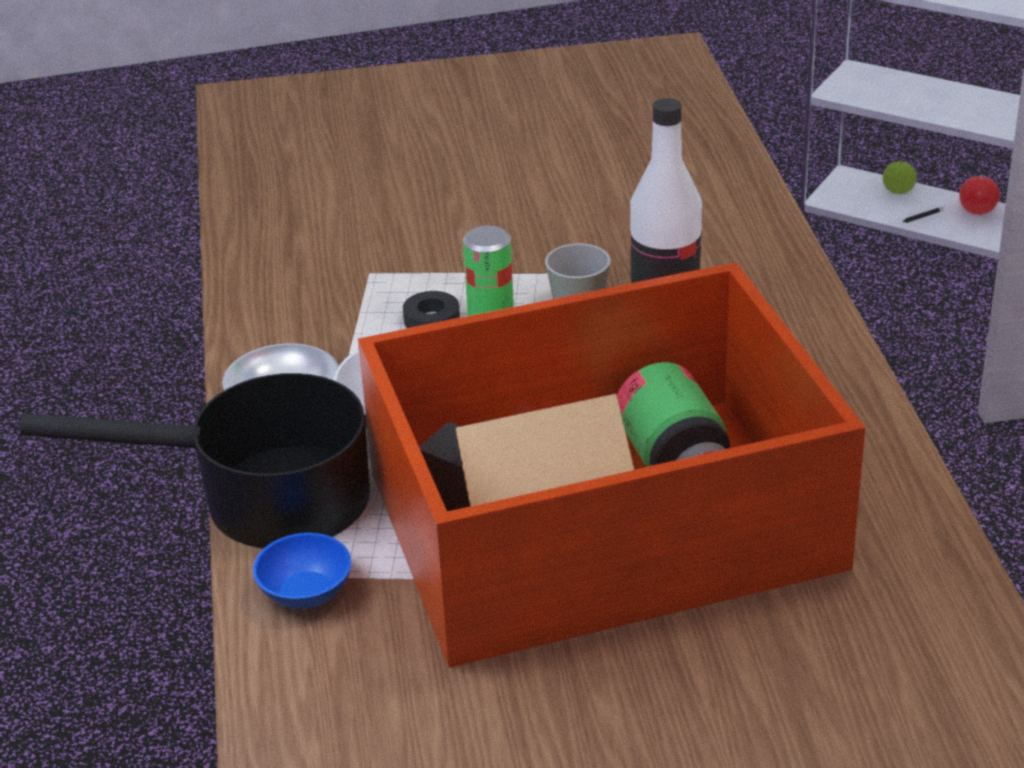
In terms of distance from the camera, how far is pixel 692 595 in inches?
67.00

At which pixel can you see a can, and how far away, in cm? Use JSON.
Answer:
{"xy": [488, 270], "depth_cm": 201.0}

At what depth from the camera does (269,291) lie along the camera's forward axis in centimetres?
219.2

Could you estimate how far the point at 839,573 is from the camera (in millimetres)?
1743

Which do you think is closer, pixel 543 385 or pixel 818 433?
pixel 818 433

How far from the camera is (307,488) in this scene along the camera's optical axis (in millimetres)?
1766

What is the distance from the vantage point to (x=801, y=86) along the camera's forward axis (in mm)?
4291

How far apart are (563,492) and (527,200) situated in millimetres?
823

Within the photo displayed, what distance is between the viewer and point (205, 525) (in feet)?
10.068

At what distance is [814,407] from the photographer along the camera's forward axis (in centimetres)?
172.2

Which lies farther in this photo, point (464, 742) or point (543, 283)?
point (543, 283)

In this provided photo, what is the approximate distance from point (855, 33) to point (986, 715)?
317.3 cm

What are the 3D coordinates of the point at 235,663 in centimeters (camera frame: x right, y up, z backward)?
(-25.3, -25.6, -167.7)

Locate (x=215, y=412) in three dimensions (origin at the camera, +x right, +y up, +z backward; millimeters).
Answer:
(-301, -29, -1859)

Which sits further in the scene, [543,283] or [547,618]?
[543,283]

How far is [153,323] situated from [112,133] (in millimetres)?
836

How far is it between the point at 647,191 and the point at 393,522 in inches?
17.46

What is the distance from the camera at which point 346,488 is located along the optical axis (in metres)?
1.800

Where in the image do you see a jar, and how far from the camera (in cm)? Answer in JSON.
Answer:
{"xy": [667, 413], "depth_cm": 181.3}
